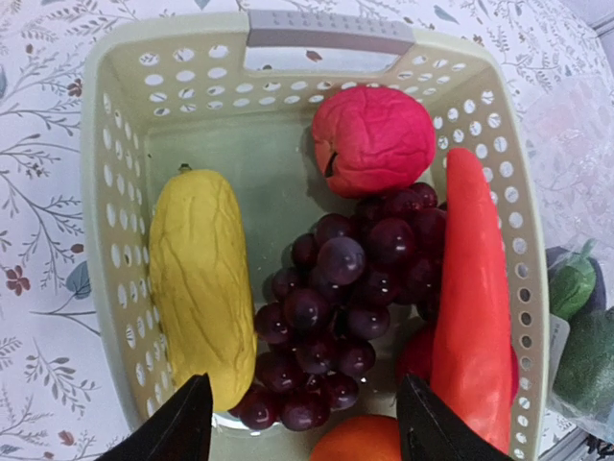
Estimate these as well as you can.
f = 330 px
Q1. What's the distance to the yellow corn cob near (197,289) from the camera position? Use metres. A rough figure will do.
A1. Looks like 0.13 metres.

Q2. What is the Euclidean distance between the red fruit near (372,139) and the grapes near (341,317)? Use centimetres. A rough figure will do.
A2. 8 centimetres

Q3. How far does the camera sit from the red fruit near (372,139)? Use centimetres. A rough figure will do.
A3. The red fruit near (372,139) sits about 15 centimetres away.

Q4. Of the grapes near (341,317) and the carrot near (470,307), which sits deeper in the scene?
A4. My answer is the grapes.

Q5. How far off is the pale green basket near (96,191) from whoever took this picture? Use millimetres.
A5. I'd say 92 millimetres.

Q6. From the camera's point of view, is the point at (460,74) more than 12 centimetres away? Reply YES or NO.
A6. YES.

